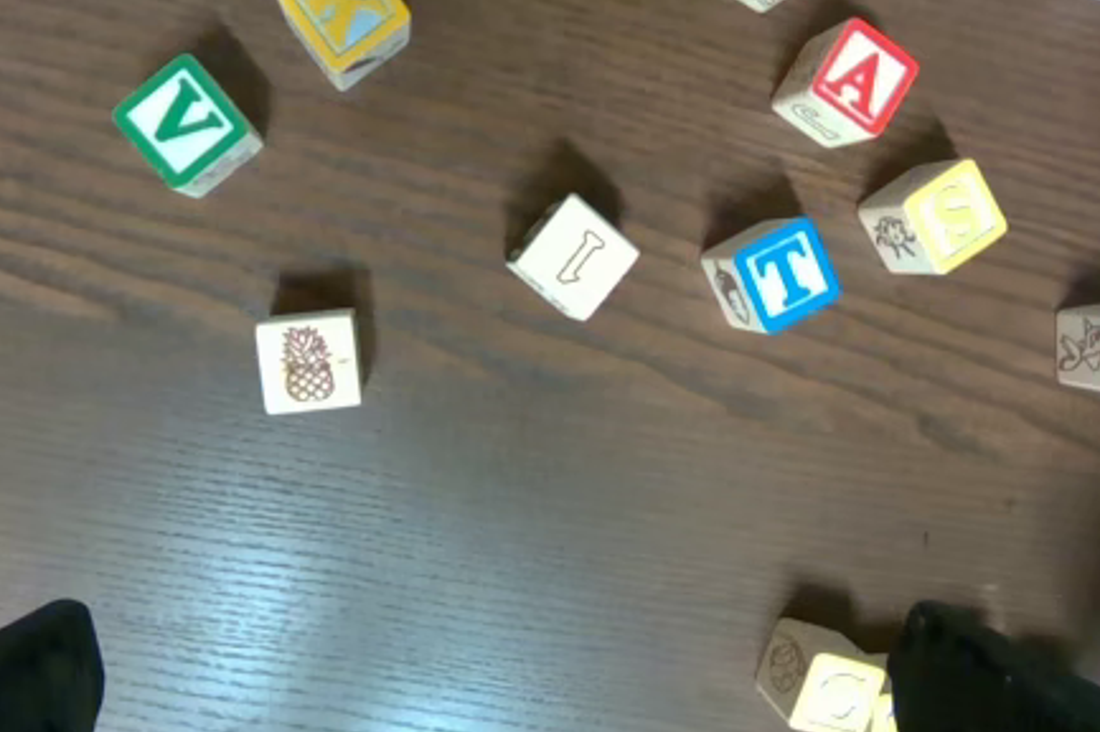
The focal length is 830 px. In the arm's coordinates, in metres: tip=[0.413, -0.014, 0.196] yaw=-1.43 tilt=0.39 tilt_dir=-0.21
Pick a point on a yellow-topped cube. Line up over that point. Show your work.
Yellow-topped cube: pixel (344, 8)
Going straight down, the gripper lands at: (406, 404)
Offset right in the picture: about -0.021 m
Offset up in the picture: about 0.126 m
Picture right, in the arm's axes = (cos(yaw), sin(yaw)) = (cos(-1.43), sin(-1.43)) = (0.140, -0.990)
Picture up, in the arm's axes = (-sin(yaw), cos(yaw)) = (0.990, 0.140)
Move = offset right * picture right + offset up * picture up = -0.021 * (0.140, -0.990) + 0.126 * (0.990, 0.140) = (0.122, 0.038) m
Target = tip + move = (0.413, -0.014) + (0.122, 0.038) = (0.535, 0.024) m
Distance to move = sqrt(0.122^2 + 0.038^2) = 0.128 m
Lined up before the move (within 0.02 m)? 0.128 >= 0.02, so no
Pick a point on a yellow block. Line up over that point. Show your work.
Yellow block: pixel (959, 222)
Going straight down, the gripper lands at: (406, 404)
Offset right in the picture: about 0.186 m
Offset up in the picture: about 0.067 m
Picture right, in the arm's axes = (cos(yaw), sin(yaw)) = (cos(-1.43), sin(-1.43)) = (0.140, -0.990)
Picture up, in the arm's axes = (-sin(yaw), cos(yaw)) = (0.990, 0.140)
Move = offset right * picture right + offset up * picture up = 0.186 * (0.140, -0.990) + 0.067 * (0.990, 0.140) = (0.092, -0.175) m
Target = tip + move = (0.413, -0.014) + (0.092, -0.175) = (0.505, -0.189) m
Distance to move = sqrt(0.092^2 + (-0.175)^2) = 0.198 m
Lined up before the move (within 0.02 m)? 0.198 >= 0.02, so no
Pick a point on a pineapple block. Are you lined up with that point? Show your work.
Pineapple block: pixel (311, 339)
Going straight down, the gripper lands at: (406, 404)
Offset right in the picture: about -0.032 m
Offset up in the picture: about 0.026 m
Picture right, in the arm's axes = (cos(yaw), sin(yaw)) = (cos(-1.43), sin(-1.43)) = (0.140, -0.990)
Picture up, in the arm's axes = (-sin(yaw), cos(yaw)) = (0.990, 0.140)
Move = offset right * picture right + offset up * picture up = -0.032 * (0.140, -0.990) + 0.026 * (0.990, 0.140) = (0.021, 0.035) m
Target = tip + move = (0.413, -0.014) + (0.021, 0.035) = (0.434, 0.021) m
Distance to move = sqrt(0.021^2 + 0.035^2) = 0.041 m
Lined up (within 0.02 m)? 0.041 >= 0.02, so no
